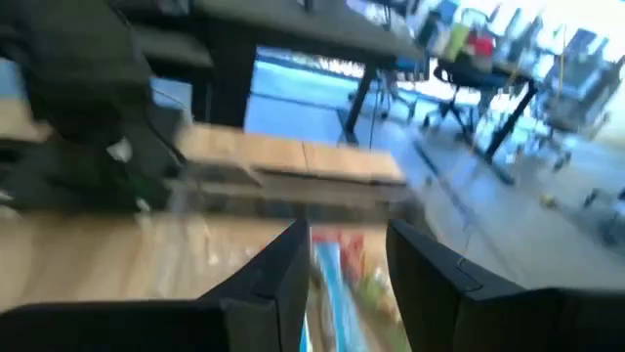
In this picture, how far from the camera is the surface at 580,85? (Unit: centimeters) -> ~305.2 cm.
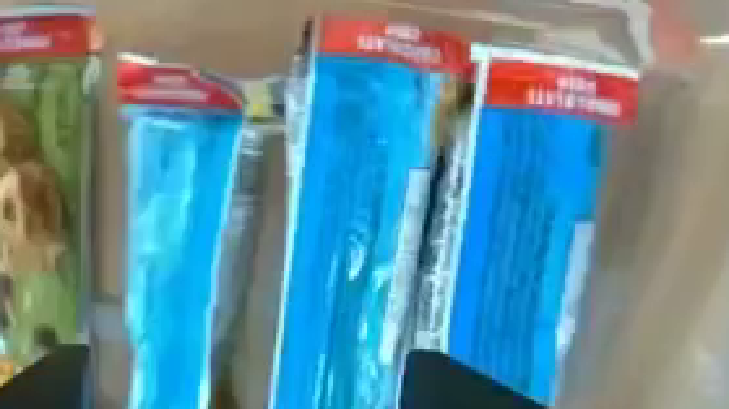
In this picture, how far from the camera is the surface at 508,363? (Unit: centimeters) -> ~19.4 cm.
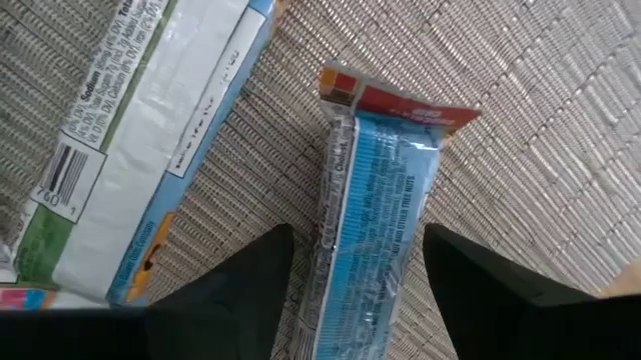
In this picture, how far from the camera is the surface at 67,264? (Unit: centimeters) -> ~8.0 cm.
